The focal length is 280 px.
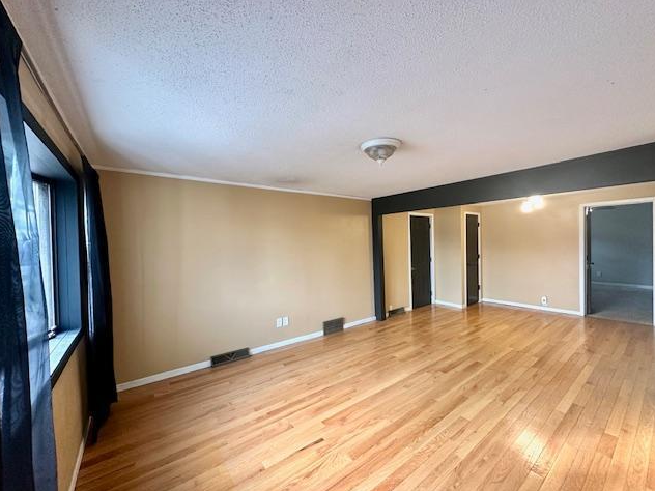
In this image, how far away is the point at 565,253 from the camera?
5.00 metres

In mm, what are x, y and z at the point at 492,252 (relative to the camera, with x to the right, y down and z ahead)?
(3506, 140, 5971)

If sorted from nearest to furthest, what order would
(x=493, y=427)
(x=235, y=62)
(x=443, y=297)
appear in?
(x=235, y=62)
(x=493, y=427)
(x=443, y=297)

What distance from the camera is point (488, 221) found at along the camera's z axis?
5.99m

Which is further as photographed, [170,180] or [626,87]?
[170,180]

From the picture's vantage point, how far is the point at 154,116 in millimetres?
1675

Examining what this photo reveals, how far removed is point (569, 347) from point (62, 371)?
4.96 meters

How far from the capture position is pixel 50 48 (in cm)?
110

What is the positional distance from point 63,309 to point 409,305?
5101 millimetres

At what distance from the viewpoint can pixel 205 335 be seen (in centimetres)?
328

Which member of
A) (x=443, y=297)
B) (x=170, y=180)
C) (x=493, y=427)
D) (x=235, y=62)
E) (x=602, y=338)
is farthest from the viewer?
(x=443, y=297)

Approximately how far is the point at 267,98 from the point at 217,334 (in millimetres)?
2790

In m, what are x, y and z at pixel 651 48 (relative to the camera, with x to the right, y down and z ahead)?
(1.31, -0.80, 1.14)

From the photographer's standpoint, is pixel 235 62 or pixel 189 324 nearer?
pixel 235 62

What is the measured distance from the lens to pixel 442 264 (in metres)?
6.01

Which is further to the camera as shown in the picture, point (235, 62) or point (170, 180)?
point (170, 180)

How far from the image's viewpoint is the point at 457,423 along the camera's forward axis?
7.14ft

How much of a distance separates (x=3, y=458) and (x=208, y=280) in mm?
2724

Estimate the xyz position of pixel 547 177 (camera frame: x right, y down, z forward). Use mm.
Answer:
(2207, -682, 2819)

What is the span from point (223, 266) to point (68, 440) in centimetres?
198

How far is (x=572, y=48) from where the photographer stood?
1.13 m

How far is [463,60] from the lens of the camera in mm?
1200

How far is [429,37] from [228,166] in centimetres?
216
